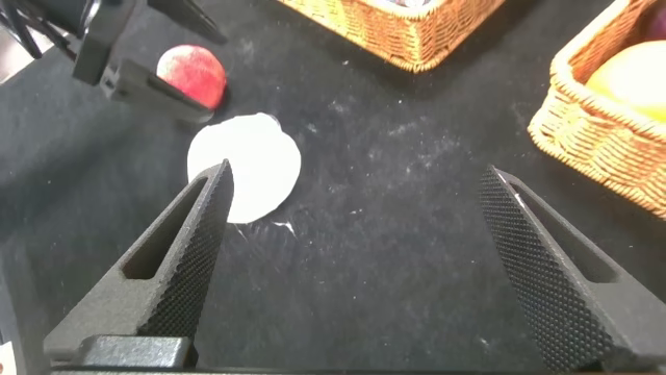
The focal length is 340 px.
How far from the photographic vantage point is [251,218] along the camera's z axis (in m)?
0.309

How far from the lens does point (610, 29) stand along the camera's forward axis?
0.232m

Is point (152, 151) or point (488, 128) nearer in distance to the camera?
point (488, 128)

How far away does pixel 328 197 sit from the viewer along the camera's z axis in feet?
0.984

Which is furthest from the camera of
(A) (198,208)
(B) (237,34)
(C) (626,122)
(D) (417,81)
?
(B) (237,34)

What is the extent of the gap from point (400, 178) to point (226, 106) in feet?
0.733

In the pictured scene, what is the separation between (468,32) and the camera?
336mm

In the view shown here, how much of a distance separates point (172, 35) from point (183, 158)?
0.783 feet

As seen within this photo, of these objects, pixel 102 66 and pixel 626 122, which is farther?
pixel 102 66

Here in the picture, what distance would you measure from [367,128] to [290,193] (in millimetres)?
95

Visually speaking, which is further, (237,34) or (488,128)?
(237,34)

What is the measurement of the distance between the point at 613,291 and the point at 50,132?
0.610m

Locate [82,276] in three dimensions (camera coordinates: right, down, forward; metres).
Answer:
(-0.248, 0.085, 0.334)

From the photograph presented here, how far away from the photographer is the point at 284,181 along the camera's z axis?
0.312 m

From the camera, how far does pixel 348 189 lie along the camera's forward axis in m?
0.298

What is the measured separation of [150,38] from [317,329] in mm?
497

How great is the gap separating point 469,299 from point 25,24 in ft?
1.150

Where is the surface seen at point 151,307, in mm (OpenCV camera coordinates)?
(-38, 25, 72)

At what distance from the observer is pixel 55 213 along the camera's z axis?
389 millimetres

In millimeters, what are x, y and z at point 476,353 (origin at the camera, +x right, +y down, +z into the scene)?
(94, 105, 218)

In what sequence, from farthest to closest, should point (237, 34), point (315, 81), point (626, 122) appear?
point (237, 34) → point (315, 81) → point (626, 122)

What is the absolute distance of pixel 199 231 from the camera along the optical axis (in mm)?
96

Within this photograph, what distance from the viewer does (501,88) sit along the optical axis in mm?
302
